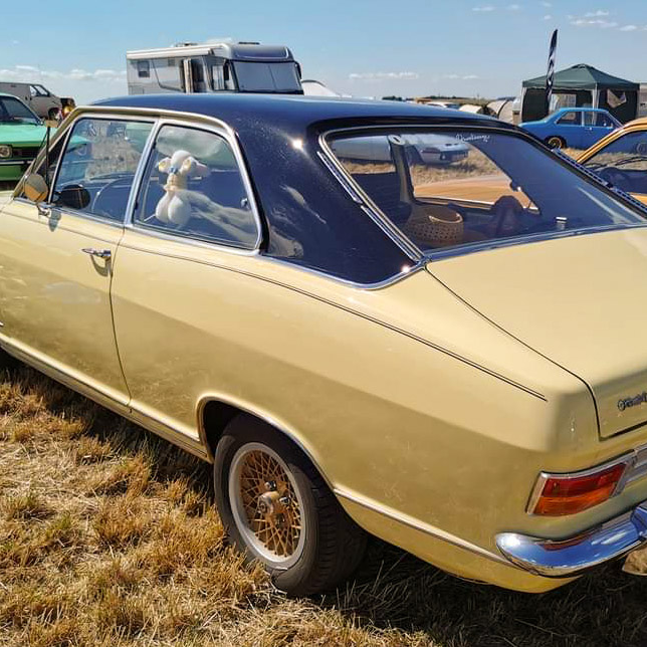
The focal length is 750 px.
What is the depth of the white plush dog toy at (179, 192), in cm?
278.7
